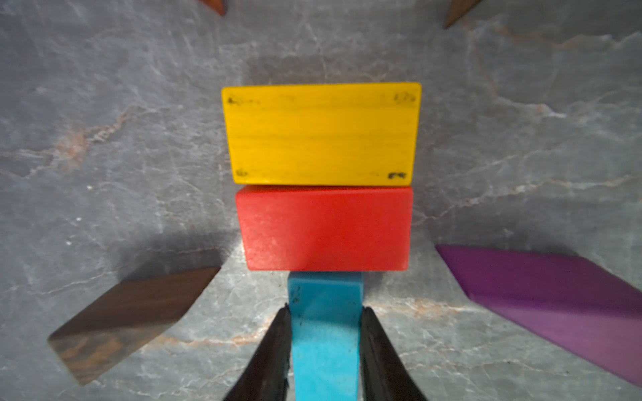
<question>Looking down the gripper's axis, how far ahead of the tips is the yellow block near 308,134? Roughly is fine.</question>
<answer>1 cm</answer>
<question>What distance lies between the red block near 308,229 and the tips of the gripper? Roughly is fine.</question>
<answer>4 cm</answer>
